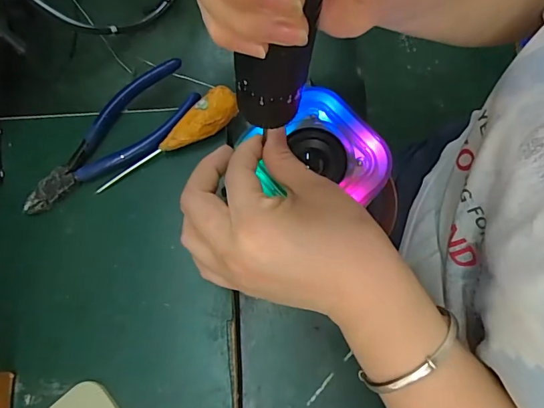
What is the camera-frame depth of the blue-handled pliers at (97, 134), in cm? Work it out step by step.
Edge pixels: (28, 214), (181, 61)
Actual size across the view ≈ 16.4 cm
Size in pixels = √((181 - 28)² + (214 - 61)²) = 216 px
Focal length ≈ 440 px
Distance from the camera = focal length · actual size / size in pixels = 440 · 16.4 / 216 = 33.4 cm
